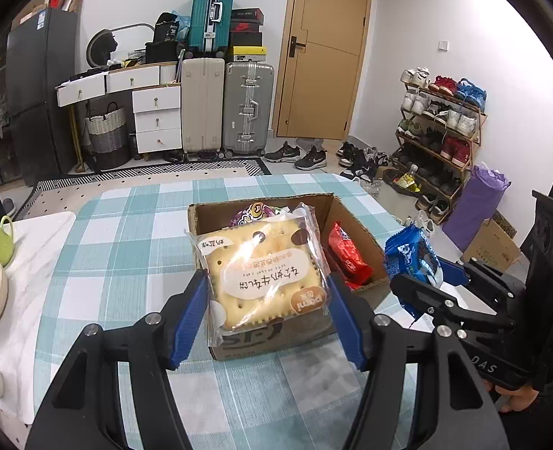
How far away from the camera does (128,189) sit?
0.44 meters

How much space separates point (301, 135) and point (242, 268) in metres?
2.37

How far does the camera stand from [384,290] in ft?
0.71

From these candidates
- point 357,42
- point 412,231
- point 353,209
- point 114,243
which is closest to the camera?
point 412,231

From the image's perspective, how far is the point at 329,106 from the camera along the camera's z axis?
213.9 centimetres

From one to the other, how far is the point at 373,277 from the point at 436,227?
1.48m

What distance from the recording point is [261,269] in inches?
4.72

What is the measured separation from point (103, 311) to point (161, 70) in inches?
60.01

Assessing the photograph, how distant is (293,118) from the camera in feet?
6.93

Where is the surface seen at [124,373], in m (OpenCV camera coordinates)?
(-0.168, 0.171, 0.170)

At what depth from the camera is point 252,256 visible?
12.3 centimetres

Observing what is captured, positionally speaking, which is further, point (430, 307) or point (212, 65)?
point (212, 65)

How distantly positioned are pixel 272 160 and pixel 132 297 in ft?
5.09

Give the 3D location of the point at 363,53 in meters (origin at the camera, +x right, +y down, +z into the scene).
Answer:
(0.972, -1.828, 1.789)

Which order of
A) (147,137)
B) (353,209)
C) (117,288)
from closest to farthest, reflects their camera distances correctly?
(117,288) → (353,209) → (147,137)

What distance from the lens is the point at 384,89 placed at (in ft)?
5.85

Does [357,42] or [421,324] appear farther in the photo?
[357,42]

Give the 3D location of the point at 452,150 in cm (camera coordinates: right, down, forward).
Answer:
(117.7, -47.4, 110.8)

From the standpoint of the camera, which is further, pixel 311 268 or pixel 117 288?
pixel 117 288

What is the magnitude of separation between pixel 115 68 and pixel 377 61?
2.41 metres

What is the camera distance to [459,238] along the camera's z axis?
1147 mm

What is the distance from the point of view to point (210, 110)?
1.39 m

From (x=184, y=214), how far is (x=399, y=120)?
83.21 inches
